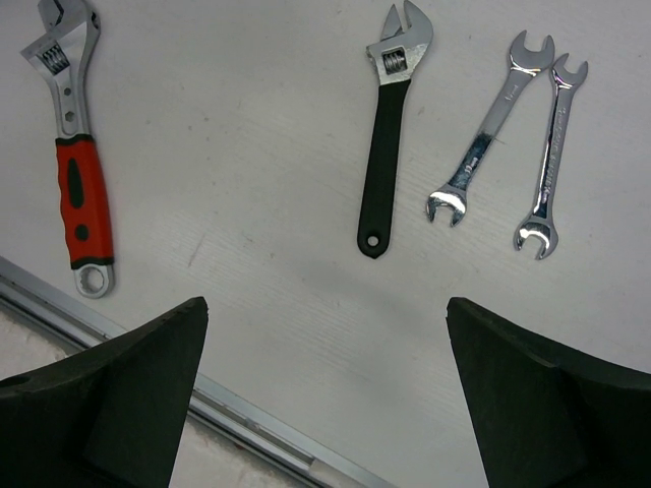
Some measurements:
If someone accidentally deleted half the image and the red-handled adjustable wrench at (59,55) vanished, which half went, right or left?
left
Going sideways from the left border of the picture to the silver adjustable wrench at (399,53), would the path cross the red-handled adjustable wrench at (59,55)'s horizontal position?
yes
